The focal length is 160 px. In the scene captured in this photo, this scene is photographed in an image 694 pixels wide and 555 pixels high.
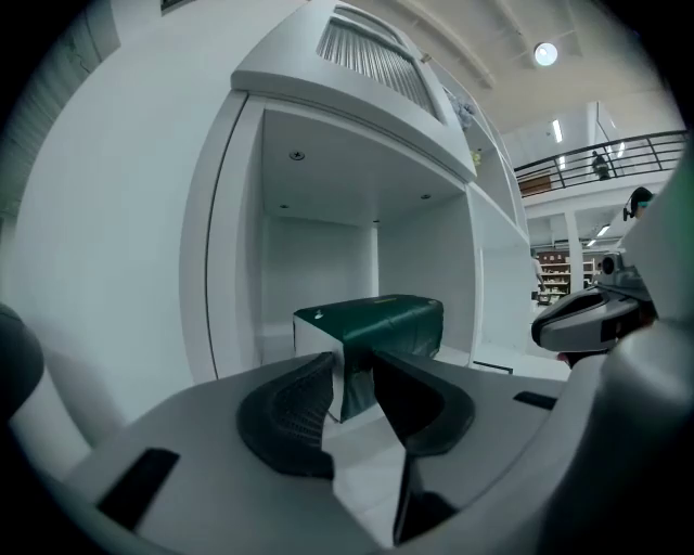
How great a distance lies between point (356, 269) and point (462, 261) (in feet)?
0.733

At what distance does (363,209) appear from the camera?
0.279m

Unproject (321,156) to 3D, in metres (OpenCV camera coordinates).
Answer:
(-0.027, -0.122, 0.144)

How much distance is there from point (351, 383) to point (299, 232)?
290 mm

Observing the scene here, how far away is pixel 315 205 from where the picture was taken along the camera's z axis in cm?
26.0

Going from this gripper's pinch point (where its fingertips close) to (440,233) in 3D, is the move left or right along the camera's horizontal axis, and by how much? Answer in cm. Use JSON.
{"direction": "right", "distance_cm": 13.9}

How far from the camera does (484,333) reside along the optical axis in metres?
0.660

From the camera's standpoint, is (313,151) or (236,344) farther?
(313,151)

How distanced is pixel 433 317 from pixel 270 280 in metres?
0.273

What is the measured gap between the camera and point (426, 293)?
25.9 centimetres

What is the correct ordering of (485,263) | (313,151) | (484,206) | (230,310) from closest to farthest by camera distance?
(230,310) < (313,151) < (484,206) < (485,263)

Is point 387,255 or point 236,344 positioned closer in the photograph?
point 236,344

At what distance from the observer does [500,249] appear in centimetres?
60.2

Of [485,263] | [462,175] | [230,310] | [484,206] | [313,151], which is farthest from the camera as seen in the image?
[485,263]

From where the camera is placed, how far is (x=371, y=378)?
0.104 m

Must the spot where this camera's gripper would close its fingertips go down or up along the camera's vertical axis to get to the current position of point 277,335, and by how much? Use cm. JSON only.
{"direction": "down", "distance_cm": 6.0}

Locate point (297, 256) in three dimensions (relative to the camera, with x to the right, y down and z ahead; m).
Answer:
(-0.100, -0.039, 0.317)

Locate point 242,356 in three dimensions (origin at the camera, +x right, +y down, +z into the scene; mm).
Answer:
(-65, 49, 85)

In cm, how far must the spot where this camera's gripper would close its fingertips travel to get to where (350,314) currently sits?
2.7

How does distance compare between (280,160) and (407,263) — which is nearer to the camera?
(280,160)

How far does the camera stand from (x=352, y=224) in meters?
0.360

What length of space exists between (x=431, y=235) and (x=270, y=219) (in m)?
0.293

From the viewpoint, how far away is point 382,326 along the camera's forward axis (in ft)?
0.369

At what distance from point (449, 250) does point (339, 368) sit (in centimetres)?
22.3

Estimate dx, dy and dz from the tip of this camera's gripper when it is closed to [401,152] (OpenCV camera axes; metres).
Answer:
(0.046, -0.177, 0.027)

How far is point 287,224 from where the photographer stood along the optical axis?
30.7 cm

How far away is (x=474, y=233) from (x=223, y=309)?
28.1 cm
